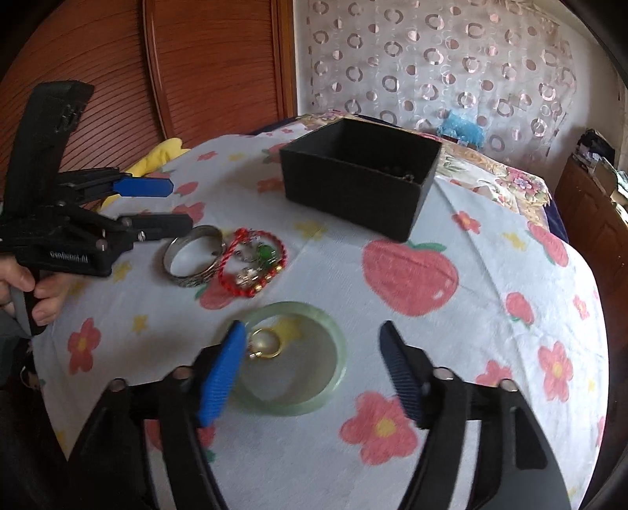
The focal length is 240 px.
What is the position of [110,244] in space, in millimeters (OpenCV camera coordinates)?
(-106, -10, 94)

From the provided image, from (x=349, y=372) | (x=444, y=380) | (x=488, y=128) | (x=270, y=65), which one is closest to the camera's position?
(x=444, y=380)

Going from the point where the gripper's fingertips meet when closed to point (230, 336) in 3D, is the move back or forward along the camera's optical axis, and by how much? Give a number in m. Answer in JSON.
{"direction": "back", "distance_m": 0.033}

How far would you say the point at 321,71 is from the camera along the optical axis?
1640mm

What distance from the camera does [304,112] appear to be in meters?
2.015

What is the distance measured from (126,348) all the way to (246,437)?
0.111 meters

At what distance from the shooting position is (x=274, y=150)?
0.328 metres

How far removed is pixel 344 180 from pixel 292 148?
0.065m

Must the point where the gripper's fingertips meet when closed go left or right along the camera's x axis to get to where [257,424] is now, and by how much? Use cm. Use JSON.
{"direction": "left", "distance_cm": 3.1}

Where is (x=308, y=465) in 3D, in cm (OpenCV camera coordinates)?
(-0.2, 10.2, 9.1)

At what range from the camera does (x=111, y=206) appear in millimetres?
268

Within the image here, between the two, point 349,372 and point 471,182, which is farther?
point 471,182

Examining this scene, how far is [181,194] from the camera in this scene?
0.263 metres

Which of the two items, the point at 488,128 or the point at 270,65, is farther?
the point at 488,128

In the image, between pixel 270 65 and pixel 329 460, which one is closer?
pixel 329 460

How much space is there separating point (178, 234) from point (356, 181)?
0.447 feet

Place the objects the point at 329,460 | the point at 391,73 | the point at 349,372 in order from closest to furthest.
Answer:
the point at 329,460, the point at 349,372, the point at 391,73

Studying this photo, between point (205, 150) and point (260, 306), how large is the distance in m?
0.343

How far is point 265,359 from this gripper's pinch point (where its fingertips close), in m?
0.035

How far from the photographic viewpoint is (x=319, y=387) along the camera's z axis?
0.121 metres

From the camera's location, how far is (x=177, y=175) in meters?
0.304

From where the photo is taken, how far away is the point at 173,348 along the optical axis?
0.135 metres

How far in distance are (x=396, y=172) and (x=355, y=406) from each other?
23.3 centimetres

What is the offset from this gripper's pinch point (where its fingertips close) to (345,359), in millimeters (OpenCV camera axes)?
(18, 18, 2)

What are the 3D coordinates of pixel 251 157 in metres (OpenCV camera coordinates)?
(-0.088, -0.153, 0.316)

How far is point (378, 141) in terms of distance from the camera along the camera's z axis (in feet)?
0.820

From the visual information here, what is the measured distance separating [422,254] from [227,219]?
180 millimetres
